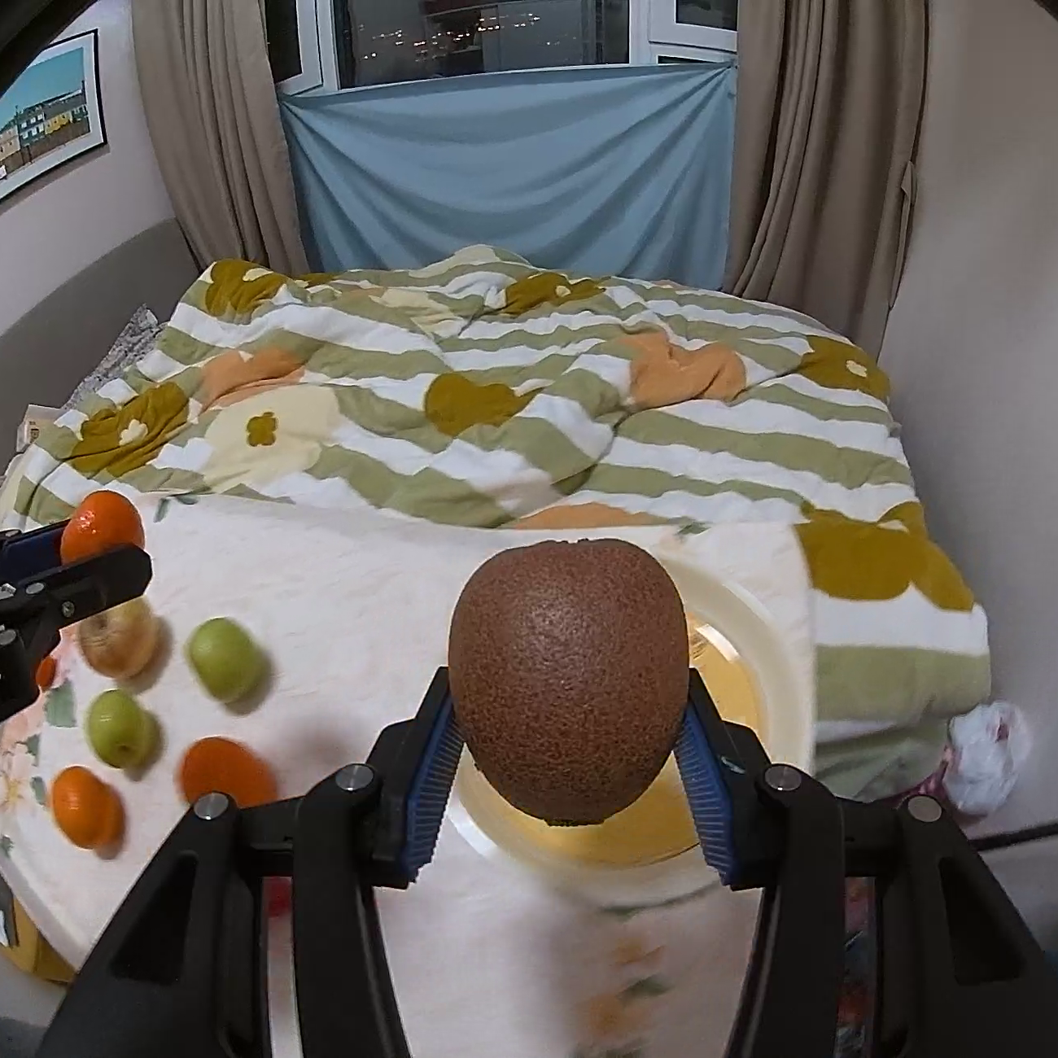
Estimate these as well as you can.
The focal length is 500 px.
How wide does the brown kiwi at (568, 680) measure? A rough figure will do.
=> roughly 47 millimetres
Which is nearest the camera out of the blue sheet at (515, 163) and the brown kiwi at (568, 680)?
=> the brown kiwi
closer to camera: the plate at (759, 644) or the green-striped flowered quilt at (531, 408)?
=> the plate
